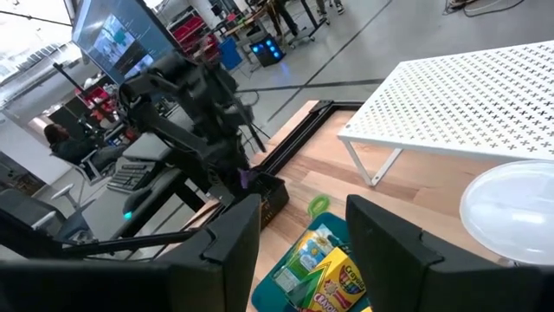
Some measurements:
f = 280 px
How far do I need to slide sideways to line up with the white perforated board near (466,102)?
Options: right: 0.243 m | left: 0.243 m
right: 0.243 m
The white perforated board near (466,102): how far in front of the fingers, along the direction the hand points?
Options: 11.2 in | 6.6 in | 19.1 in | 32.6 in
11.2 in
